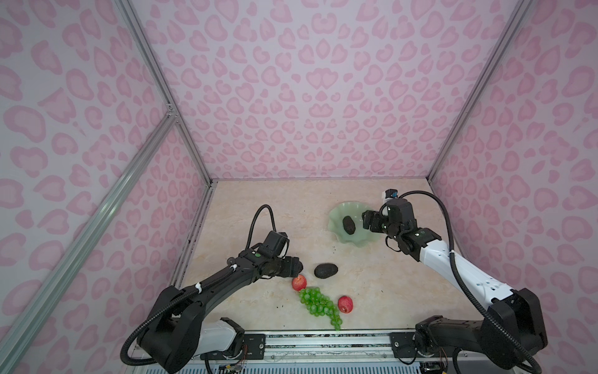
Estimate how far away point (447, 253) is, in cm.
53.7
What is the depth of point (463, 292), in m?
0.428
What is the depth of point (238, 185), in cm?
122.4
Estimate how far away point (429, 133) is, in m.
1.064
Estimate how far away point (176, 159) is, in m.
1.001
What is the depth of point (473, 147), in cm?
96.0
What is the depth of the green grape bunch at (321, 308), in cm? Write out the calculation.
Edge pixels: (303, 288), (339, 327)
Real span: about 17.2 cm
Span in the image = sqrt((339 - 303)^2 + (327 - 288)^2) = 53 px
Focal length: about 230 px
Distance = focal length * real span / span in the image = 230 * 17.2 / 53 = 74.6 cm
